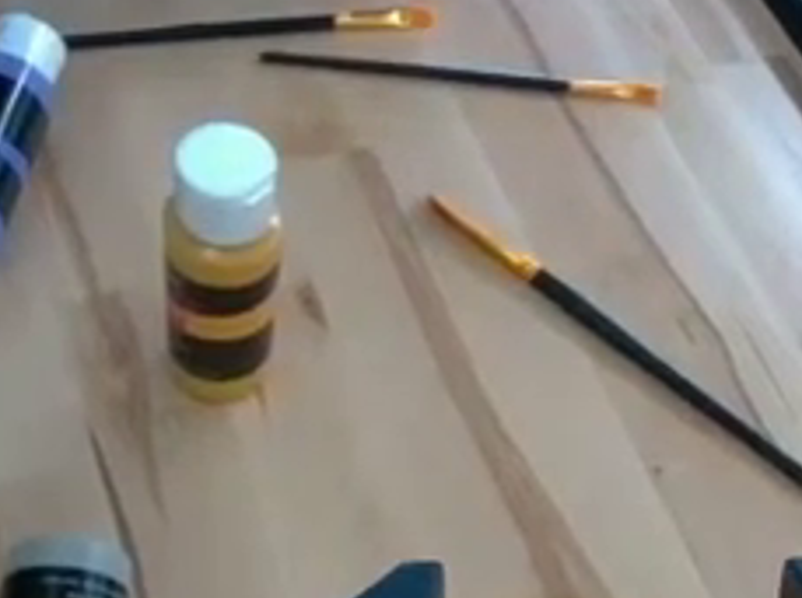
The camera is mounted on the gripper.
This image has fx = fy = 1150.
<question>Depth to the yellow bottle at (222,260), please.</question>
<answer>approx. 12.6 inches</answer>
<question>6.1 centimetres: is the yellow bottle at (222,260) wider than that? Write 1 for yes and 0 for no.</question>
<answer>0</answer>
